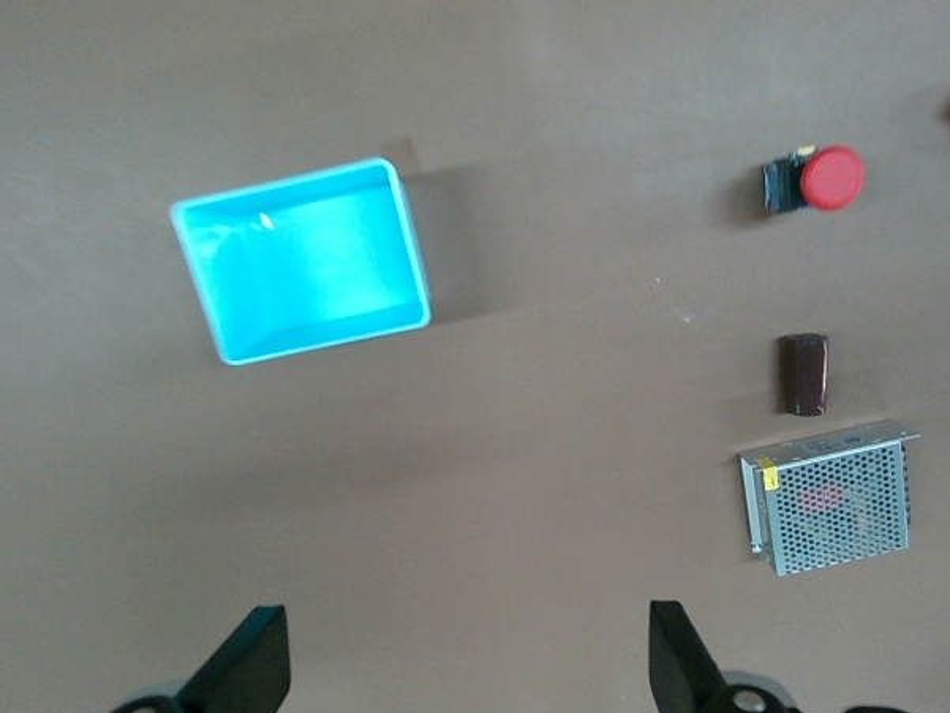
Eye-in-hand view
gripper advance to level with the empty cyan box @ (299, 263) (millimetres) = 316
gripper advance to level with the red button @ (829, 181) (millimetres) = 236
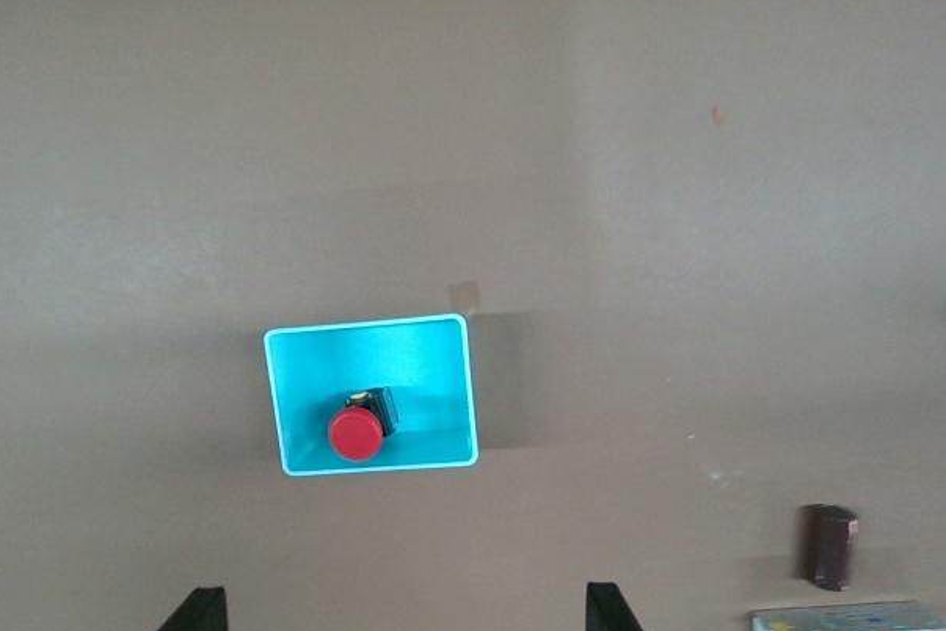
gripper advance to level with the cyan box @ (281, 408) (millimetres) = 282
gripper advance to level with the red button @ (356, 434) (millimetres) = 268
